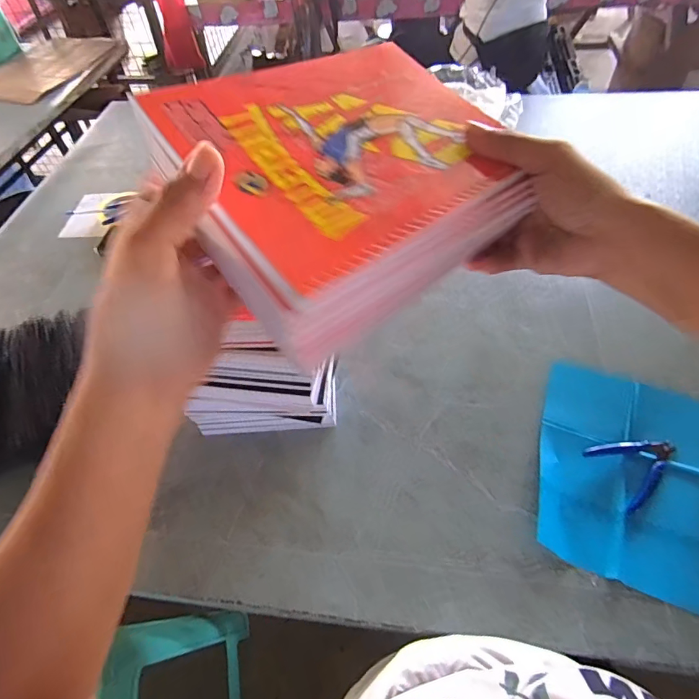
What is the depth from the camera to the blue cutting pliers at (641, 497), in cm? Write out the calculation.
Edges: (582, 451), (675, 451)
Physical size across the view: about 11.9 cm
Size in the image = 675 - 582 = 93 px
Focal length: about 430 px
Depth = focal length * physical size / size in the image = 430 * 11.9 / 93 = 55.0 cm
